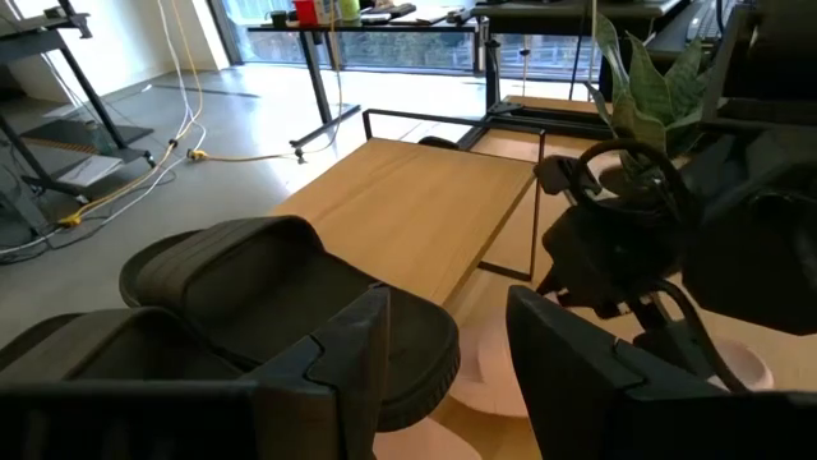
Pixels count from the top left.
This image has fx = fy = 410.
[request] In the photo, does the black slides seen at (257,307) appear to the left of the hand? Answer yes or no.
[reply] Yes.
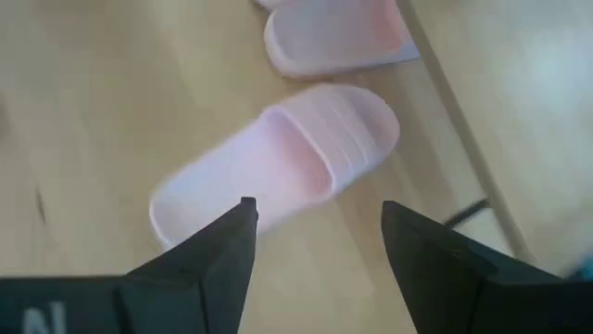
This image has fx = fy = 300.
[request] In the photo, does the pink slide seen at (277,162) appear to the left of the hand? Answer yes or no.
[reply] Yes.
